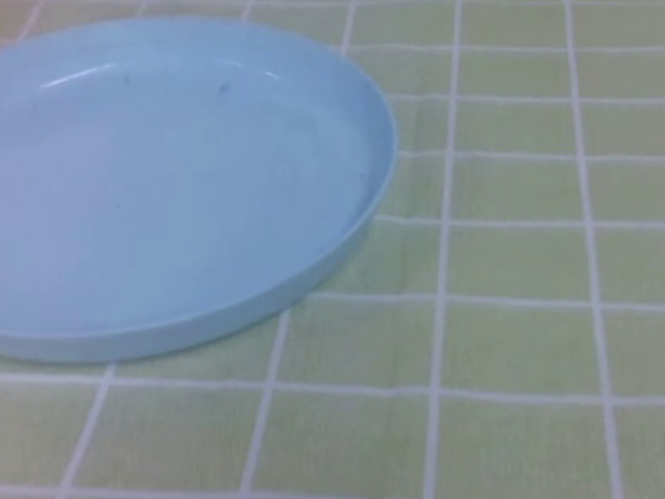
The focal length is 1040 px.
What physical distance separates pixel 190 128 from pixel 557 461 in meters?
0.217

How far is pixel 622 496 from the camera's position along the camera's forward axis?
0.908ft

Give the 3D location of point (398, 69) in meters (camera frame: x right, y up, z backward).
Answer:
(0.029, 0.080, -0.471)

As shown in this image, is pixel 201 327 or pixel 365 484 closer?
pixel 365 484

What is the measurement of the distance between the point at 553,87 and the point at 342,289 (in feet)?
0.520

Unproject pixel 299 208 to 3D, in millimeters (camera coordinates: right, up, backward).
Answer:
(-12, 15, -383)

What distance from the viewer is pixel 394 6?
0.522 metres

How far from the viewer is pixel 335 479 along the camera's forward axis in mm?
288

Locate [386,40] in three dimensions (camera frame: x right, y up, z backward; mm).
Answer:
(25, 98, -494)

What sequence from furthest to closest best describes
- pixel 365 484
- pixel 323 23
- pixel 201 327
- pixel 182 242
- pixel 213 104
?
pixel 323 23, pixel 213 104, pixel 182 242, pixel 201 327, pixel 365 484

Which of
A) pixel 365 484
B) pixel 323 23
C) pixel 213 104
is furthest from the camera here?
pixel 323 23

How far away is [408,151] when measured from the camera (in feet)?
1.369

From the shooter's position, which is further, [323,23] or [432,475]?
[323,23]

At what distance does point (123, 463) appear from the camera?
29.8 cm

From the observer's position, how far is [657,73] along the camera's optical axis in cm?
45.5

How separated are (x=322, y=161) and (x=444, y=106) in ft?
0.227

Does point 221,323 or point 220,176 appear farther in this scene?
point 220,176

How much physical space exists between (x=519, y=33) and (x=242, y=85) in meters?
0.135

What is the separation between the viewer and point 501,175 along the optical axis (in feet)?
1.310

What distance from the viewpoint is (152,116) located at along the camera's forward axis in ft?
1.447

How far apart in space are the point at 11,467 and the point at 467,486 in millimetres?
129

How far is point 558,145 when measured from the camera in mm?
413

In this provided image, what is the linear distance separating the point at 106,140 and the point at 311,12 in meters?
0.145
